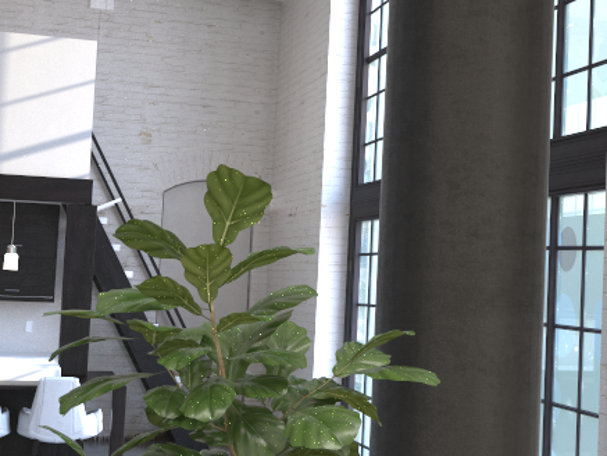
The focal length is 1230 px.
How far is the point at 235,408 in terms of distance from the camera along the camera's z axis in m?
1.56

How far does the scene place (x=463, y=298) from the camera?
3587mm

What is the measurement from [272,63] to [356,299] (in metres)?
3.49

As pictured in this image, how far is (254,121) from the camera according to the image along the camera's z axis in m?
13.0

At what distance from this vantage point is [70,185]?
9901 millimetres

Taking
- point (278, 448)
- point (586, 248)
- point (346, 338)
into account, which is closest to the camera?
point (278, 448)

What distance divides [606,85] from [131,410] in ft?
25.3

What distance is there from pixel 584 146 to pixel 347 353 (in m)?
4.92

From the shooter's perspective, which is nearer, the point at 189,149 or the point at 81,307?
the point at 81,307

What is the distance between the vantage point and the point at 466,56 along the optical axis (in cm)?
362

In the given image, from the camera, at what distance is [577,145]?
6.34 meters

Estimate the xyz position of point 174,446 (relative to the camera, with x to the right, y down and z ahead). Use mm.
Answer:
(-165, 283, 1637)

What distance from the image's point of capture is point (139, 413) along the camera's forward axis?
500 inches

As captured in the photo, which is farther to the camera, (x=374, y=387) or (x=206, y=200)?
(x=374, y=387)

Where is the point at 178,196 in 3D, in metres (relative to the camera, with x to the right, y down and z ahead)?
(-1.27, -0.32, 12.91)

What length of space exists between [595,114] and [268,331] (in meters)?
4.98

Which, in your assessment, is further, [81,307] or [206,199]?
[81,307]

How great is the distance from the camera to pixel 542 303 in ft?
12.3

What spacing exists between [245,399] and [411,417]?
943cm

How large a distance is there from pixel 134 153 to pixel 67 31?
1.38m

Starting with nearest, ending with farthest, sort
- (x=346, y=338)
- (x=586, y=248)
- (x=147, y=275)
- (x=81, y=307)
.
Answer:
1. (x=586, y=248)
2. (x=81, y=307)
3. (x=346, y=338)
4. (x=147, y=275)

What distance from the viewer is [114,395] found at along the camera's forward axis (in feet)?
29.5

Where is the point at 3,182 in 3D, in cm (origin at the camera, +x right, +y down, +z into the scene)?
(-228, -35, 979)
